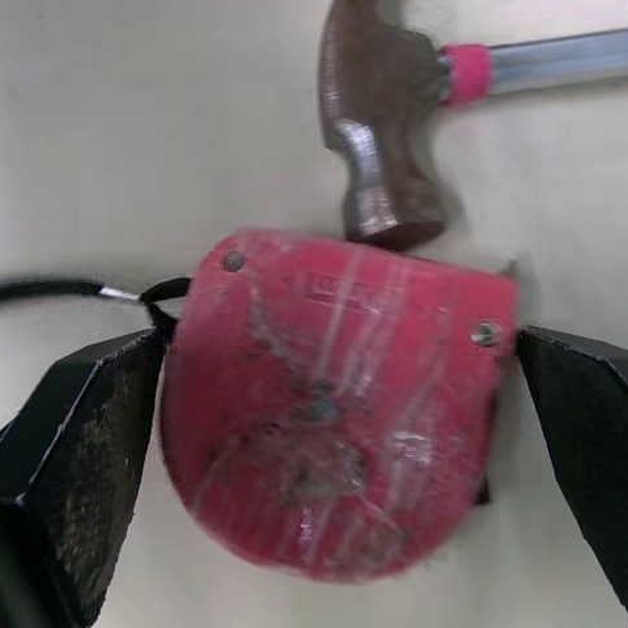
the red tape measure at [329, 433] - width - 5.7 cm
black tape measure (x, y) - No black tape measure in view
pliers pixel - No pliers in view
